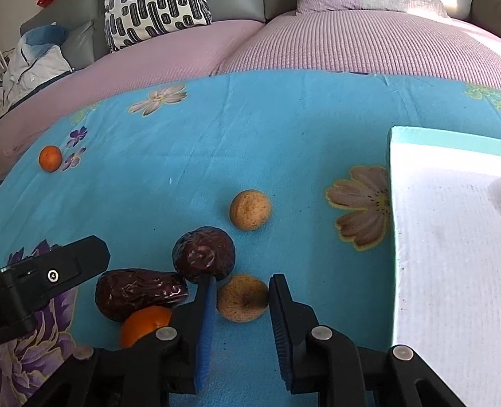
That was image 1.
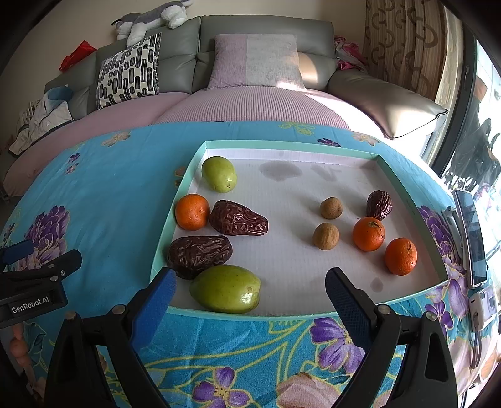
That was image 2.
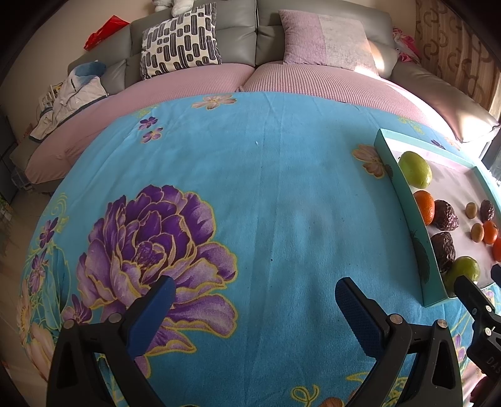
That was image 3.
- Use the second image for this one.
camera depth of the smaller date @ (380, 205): 18.8 cm
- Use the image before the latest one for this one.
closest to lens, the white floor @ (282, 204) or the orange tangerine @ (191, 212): the orange tangerine
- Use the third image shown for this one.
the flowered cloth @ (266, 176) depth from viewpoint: 19.8 cm
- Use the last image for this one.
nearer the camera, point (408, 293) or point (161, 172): point (408, 293)
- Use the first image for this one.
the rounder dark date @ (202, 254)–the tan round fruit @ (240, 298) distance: 2.8 cm
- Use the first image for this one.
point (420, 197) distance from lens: 15.4 cm
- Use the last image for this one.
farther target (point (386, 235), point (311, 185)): point (311, 185)
